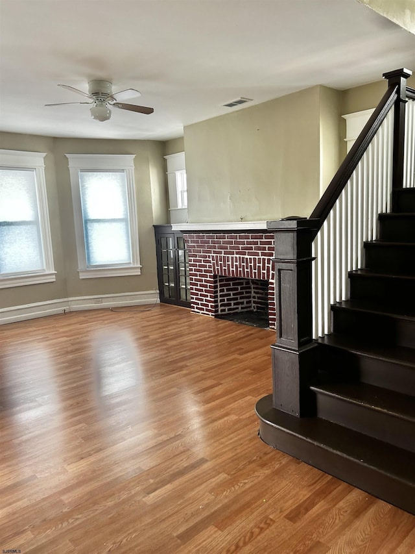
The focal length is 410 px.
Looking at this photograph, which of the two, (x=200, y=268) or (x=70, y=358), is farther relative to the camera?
(x=200, y=268)

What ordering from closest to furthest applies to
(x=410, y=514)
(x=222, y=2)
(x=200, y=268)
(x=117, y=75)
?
(x=410, y=514) < (x=222, y=2) < (x=117, y=75) < (x=200, y=268)

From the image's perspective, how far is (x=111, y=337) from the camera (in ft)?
15.7

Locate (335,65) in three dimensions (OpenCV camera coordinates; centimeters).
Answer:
(113, -187, 360)

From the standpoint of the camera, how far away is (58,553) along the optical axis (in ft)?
5.41

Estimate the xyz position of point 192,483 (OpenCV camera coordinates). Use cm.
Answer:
(-7, 104, 204)

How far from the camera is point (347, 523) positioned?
5.64 feet

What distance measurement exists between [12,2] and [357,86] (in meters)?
3.28

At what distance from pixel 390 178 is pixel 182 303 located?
388cm

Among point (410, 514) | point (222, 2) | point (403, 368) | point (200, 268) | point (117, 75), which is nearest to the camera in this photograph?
point (410, 514)

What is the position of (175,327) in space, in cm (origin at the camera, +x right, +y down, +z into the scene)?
(-40, 63, 509)

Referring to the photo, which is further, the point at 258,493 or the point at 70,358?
the point at 70,358

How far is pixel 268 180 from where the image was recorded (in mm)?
4672

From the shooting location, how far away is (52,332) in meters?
5.18

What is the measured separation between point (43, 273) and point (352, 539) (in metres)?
5.43

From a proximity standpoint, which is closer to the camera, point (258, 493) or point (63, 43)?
point (258, 493)

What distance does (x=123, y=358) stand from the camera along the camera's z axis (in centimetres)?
399

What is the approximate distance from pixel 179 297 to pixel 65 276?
1.78m

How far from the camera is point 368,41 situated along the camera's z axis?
3152mm

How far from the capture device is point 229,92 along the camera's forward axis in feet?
13.9

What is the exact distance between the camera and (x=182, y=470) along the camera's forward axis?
7.06 ft

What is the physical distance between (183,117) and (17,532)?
15.3ft

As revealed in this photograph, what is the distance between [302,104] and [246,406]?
10.3 feet
